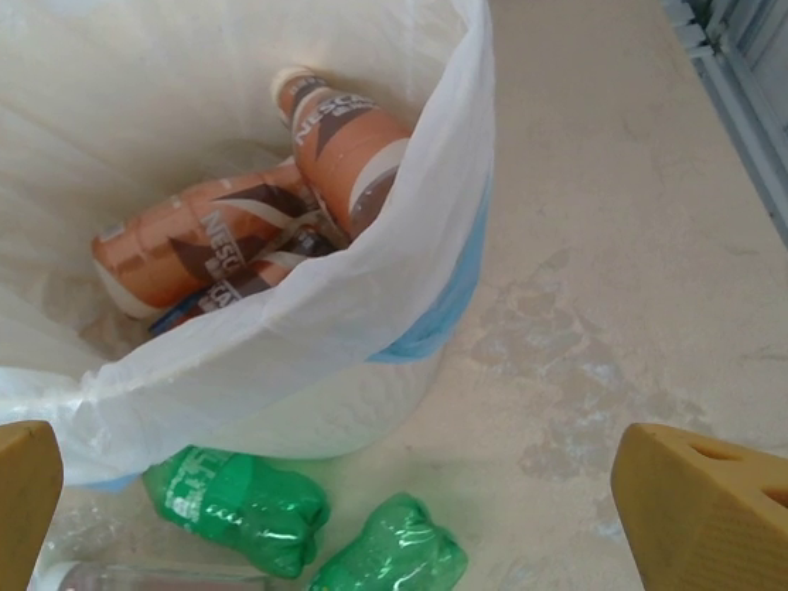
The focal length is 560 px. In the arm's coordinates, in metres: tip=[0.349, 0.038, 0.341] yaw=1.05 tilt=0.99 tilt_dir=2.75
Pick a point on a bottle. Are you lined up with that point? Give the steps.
Bottle: at (402, 552)
Where the gripper would land, going straight down: (428, 526)
Error right in the image ~ -0.016 m
Error up in the image ~ -0.014 m
Image right, in the arm's axes = (cos(yaw), sin(yaw)) = (cos(1.05), sin(1.05)) = (0.498, 0.867)
Image up, in the arm's axes = (-sin(yaw), cos(yaw)) = (-0.867, 0.498)
Move = error right * image right + error up * image up = -0.016 * (0.498, 0.867) + (-0.014) * (-0.867, 0.498) = (0.004, -0.021) m
Target = tip + move = (0.349, 0.038) + (0.004, -0.021) = (0.353, 0.017) m
Length of the move = sqrt(0.004**2 + (-0.021)**2) = 0.021 m
Lined up (within 0.02 m)? 0.021 >= 0.02, so no
